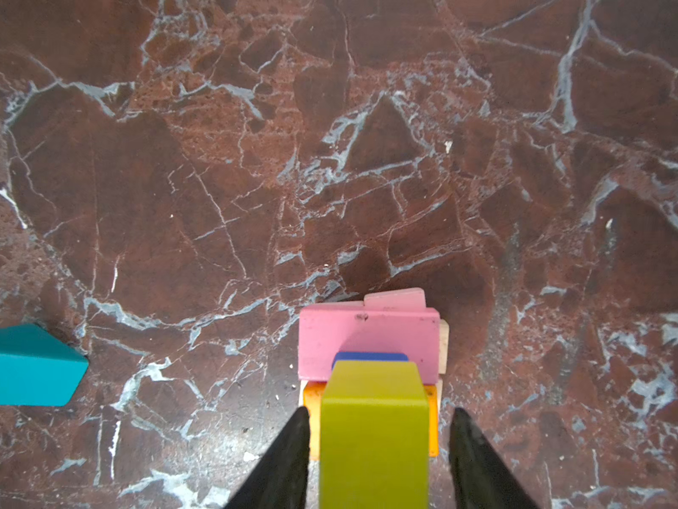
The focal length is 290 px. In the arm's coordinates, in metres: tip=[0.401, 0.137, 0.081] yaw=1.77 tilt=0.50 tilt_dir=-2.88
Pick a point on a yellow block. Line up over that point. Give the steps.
Yellow block: pixel (375, 433)
Where the gripper would land: (373, 420)
Offset right in the picture ≈ 0.001 m
Offset up in the picture ≈ 0.006 m (measured in the arm's xy plane; from this camera angle, the point appears below the landing spot)
Picture right, in the arm's axes = (cos(yaw), sin(yaw)) = (cos(1.77), sin(1.77)) = (-0.198, 0.980)
Picture up, in the arm's axes = (-sin(yaw), cos(yaw)) = (-0.980, -0.198)
Move = offset right × picture right + offset up × picture up = 0.001 × (-0.198, 0.980) + 0.006 × (-0.980, -0.198) = (-0.006, 0.000) m
New position = tip + move = (0.401, 0.137) + (-0.006, 0.000) = (0.395, 0.137) m
Distance to move = √((-0.006)² + 0.000²) = 0.006 m
Already lined up (within 0.02 m)? 0.006 < 0.02, so yes
